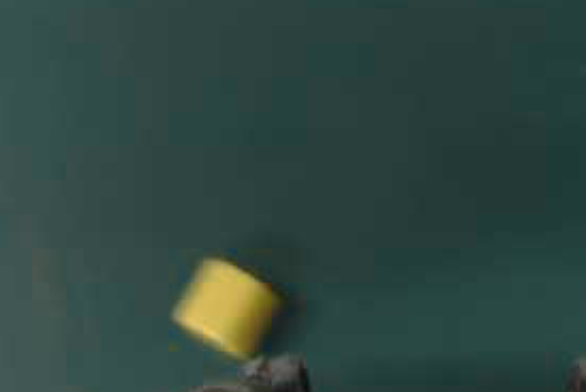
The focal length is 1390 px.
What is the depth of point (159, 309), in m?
0.281
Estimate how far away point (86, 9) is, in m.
0.291
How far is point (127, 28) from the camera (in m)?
0.291
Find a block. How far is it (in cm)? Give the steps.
Position in the image: (227, 307)
Endpoints: (210, 345), (251, 272)
Apparent size = sqrt((251 - 210)^2 + (345 - 272)^2) = 84 px
Physical size: about 1.6 cm
Distance = focal length * physical size / apparent size = 1390 * 1.6 / 84 = 26.5 cm
